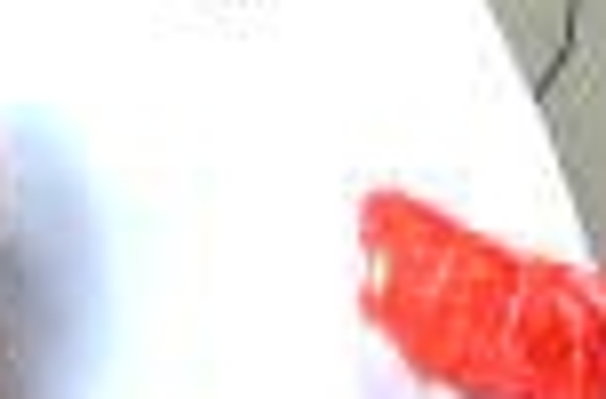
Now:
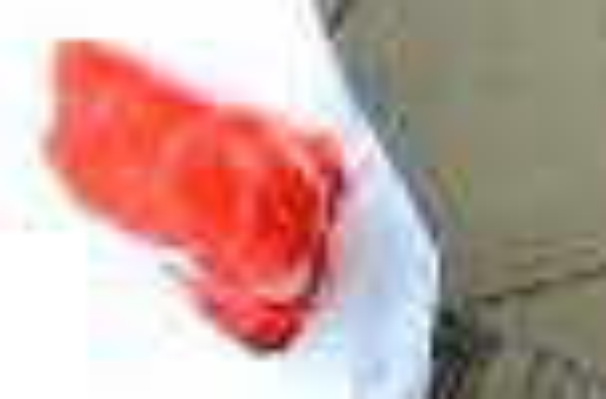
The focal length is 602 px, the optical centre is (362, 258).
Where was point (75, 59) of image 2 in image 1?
[385, 212]
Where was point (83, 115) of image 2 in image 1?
[417, 275]
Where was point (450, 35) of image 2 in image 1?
hidden
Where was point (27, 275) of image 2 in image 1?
out of view
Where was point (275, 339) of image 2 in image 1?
out of view
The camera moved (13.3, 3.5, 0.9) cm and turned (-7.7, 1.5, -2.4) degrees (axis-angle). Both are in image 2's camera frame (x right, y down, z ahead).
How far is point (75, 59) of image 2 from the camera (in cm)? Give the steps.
In image 1: (385, 212)
Lens distortion: too large to triangulate
Depth ≈ 23.4 cm
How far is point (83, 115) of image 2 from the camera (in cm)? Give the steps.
In image 1: (417, 275)
Lens distortion: too large to triangulate
Depth ≈ 23.0 cm
